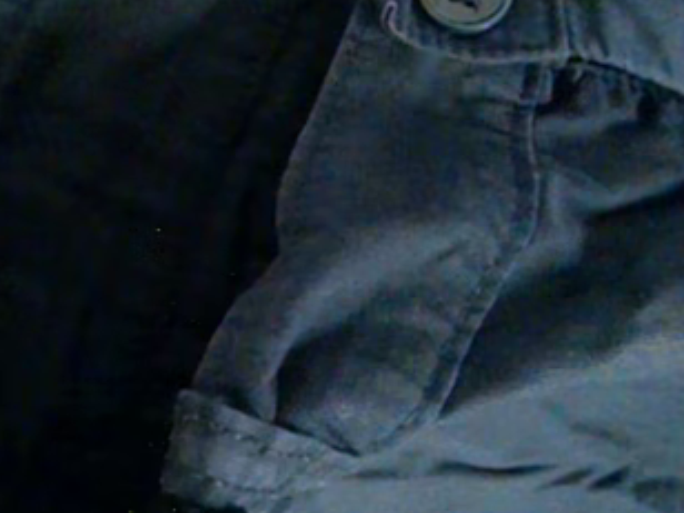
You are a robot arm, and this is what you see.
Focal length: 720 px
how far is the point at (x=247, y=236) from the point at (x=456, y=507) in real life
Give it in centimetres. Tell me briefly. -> Roughly 8.5 cm in a straight line.
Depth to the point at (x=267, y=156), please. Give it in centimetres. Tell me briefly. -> It's about 15.5 cm away.
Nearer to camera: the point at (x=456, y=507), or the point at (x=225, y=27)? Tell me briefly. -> The point at (x=225, y=27) is closest.
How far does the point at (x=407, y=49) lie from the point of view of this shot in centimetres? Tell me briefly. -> Maybe 15.0 cm.
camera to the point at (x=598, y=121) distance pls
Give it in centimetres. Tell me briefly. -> Around 16.8 cm.
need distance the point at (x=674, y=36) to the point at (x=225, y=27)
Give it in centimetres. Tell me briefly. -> Somewhere around 9.5 cm.
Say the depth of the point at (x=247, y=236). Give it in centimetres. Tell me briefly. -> 15.5 cm or so.
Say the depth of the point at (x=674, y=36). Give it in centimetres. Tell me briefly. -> Roughly 16.8 cm.
